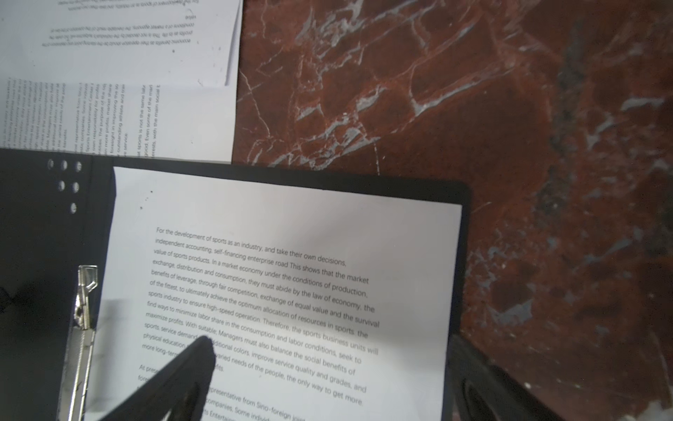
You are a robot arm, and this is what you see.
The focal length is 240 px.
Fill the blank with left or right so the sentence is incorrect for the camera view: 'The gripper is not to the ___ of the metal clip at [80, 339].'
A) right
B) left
A) right
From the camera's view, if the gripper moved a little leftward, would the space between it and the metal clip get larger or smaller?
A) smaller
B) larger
A) smaller
